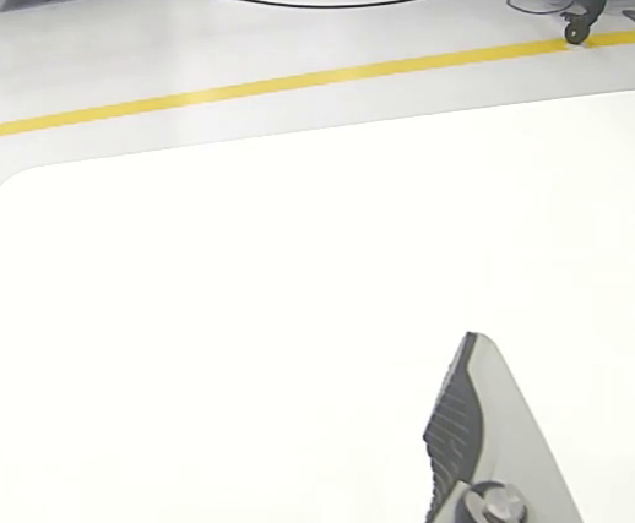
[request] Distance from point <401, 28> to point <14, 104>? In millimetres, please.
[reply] 1473
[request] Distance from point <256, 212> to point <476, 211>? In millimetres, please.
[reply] 134
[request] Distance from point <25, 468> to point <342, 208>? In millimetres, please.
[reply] 246
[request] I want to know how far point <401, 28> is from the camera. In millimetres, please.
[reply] 2344
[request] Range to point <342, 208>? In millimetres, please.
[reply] 392
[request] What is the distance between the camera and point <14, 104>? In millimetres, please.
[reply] 2070
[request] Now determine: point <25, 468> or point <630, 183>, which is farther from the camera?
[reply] point <630, 183>
